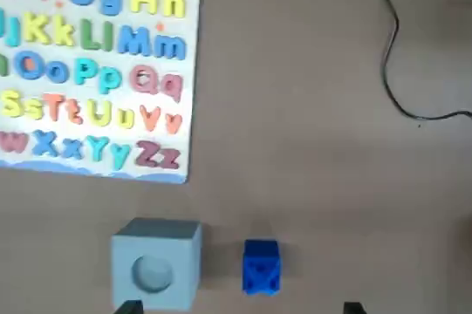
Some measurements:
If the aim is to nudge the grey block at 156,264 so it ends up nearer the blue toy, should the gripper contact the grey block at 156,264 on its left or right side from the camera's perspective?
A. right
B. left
B.
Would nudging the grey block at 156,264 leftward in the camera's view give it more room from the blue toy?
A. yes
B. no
A.
